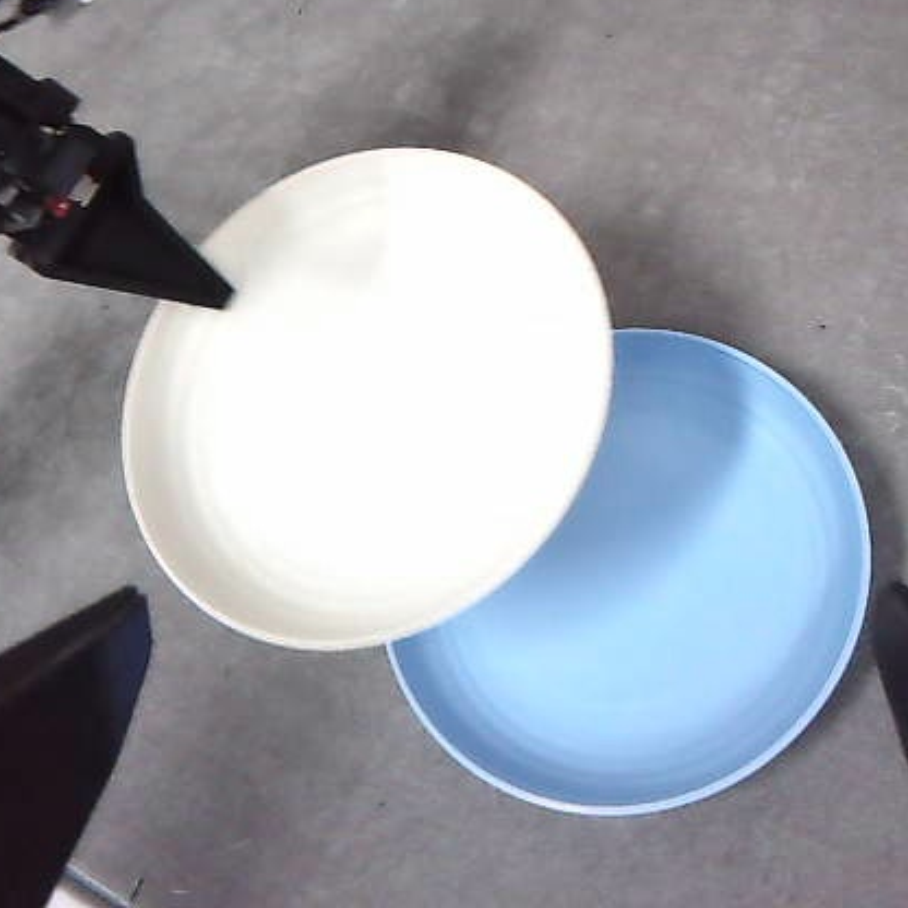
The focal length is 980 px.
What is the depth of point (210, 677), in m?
0.452
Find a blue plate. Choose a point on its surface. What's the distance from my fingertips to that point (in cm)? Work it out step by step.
Where the fingertips would meet: at (518, 617), depth ≈ 12.3 cm
Blue plate: at (666, 603), depth ≈ 40.1 cm
Forward = object depth - fingertip depth = 40.1 - 12.3 = 27.8 cm
Right of the fingertips ≈ 6.3 cm
Down from the fingertips ≈ 6.1 cm
Total distance = √(forward² + right² + down²) = √(27.8² + 6.3² + 6.1²) = 29.2 cm
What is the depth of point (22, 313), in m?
0.621
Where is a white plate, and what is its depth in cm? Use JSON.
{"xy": [369, 398], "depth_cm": 40.5}
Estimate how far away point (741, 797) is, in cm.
36.2
